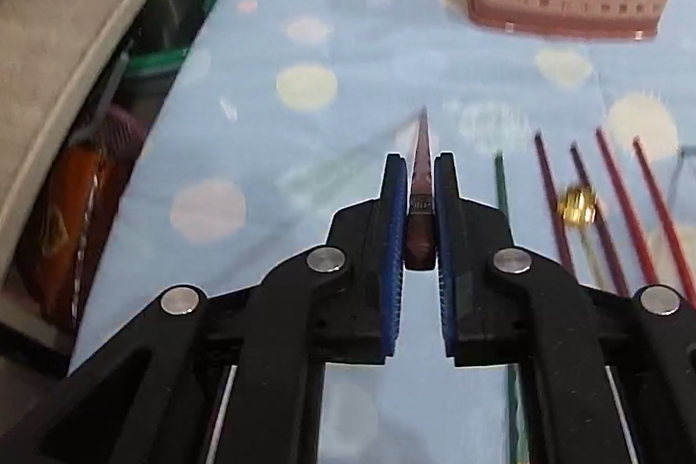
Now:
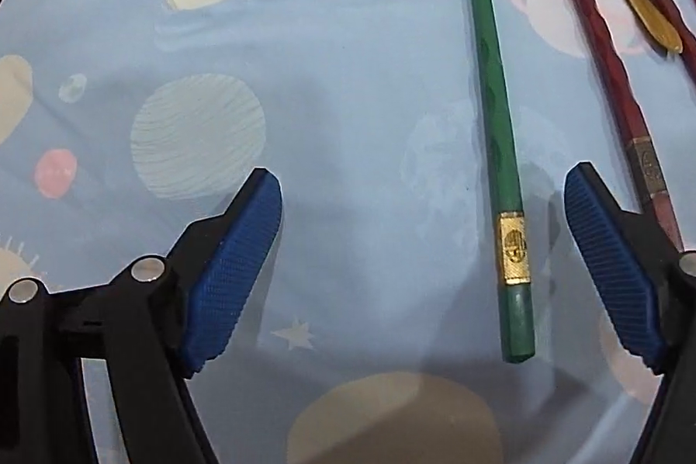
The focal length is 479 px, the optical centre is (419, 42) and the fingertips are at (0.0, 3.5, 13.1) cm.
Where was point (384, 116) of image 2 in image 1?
[450, 410]
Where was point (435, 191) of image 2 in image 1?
[480, 449]
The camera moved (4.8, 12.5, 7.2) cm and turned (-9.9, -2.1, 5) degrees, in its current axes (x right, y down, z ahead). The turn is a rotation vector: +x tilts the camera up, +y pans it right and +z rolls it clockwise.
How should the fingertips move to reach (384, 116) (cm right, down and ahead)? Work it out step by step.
Match in image 1: (450, 410)
Lens distortion: too large to triangulate
Depth by eye ~ 14.3 cm
Right of the camera = (x - centre x) * depth / focal length = (384 - 419) * 14.3 / 479 = -1.0 cm
Down from the camera = (y - centre y) * depth / focal length = (116 - 42) * 14.3 / 479 = 2.2 cm
Offset = (right, down, depth) - fingertips = (-1.0, 2.2, 14.3) - (0.0, 3.5, 13.1) = (-1.0, -1.3, 1.2) cm
Between the fingers? no
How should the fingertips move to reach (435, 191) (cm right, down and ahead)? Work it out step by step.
Match in image 1: (480, 449)
Lens distortion: too large to triangulate
Depth by eye ~ 12.9 cm
Right of the camera = (x - centre x) * depth / focal length = (435 - 419) * 12.9 / 479 = 0.4 cm
Down from the camera = (y - centre y) * depth / focal length = (191 - 42) * 12.9 / 479 = 4.0 cm
Offset = (right, down, depth) - fingertips = (0.4, 4.0, 12.9) - (0.0, 3.5, 13.1) = (0.4, 0.5, -0.2) cm
Between the fingers? yes
